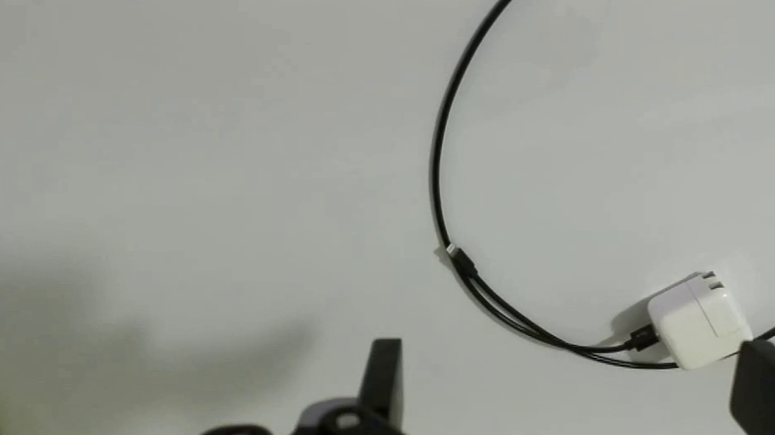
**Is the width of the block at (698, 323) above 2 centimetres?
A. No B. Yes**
B

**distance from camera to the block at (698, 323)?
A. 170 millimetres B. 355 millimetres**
B

